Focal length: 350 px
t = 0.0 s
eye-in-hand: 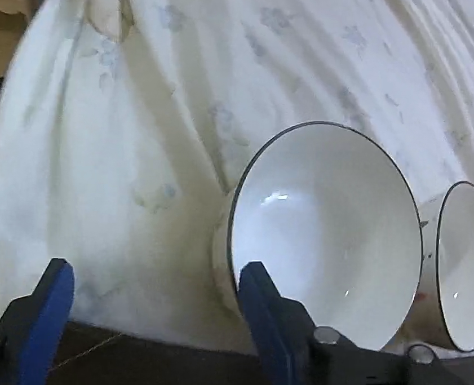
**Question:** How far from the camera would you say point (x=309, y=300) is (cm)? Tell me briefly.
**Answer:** Its depth is about 17.3 centimeters.

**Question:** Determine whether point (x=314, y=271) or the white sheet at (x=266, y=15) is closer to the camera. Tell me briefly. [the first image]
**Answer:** Point (x=314, y=271) is in front.

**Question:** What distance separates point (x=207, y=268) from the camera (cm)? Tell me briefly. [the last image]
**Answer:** I'd estimate 16.7 centimeters.

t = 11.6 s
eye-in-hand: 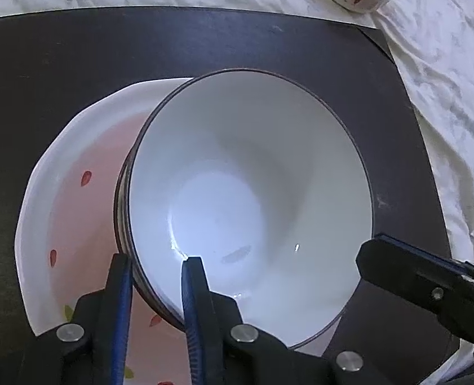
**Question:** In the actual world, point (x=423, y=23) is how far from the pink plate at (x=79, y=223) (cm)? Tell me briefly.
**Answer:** Roughly 49.5 centimeters.

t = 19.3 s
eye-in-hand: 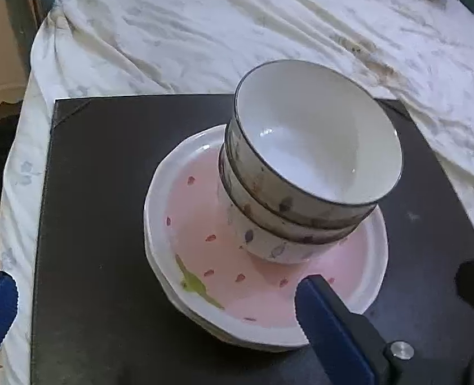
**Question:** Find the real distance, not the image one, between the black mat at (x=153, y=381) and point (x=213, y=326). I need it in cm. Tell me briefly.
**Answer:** About 6.6 centimeters.

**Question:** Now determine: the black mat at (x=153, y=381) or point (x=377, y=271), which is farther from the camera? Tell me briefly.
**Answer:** It would be point (x=377, y=271).

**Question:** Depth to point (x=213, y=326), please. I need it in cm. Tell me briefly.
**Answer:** 19.8 centimeters from the camera.

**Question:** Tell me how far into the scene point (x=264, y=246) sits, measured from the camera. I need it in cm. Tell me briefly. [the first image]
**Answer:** Looks like 17.4 centimeters.

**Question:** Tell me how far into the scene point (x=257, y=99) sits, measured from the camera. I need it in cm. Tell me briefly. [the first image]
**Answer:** 20.2 centimeters, roughly.

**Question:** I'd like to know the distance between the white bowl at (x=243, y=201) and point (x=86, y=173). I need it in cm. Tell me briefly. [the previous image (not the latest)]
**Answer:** Looks like 8.4 centimeters.

